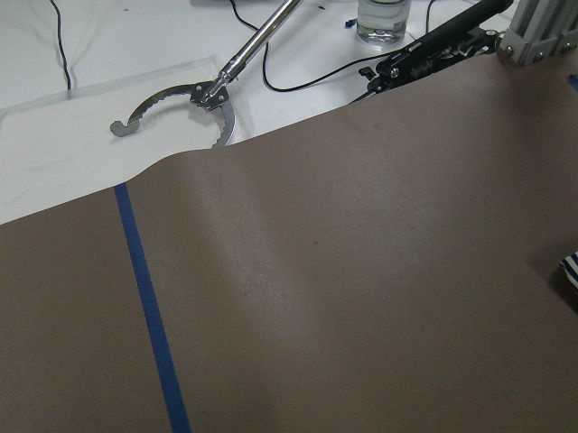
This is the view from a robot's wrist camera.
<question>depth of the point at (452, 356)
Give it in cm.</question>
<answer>25.3 cm</answer>
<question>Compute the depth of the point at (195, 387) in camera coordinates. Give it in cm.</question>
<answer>25.2 cm</answer>
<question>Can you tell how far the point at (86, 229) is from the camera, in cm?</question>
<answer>31.8 cm</answer>
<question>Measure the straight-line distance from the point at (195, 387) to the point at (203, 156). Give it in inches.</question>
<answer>7.2 in</answer>
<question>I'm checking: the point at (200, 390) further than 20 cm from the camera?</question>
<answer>yes</answer>
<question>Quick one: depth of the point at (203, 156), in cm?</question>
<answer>34.9 cm</answer>
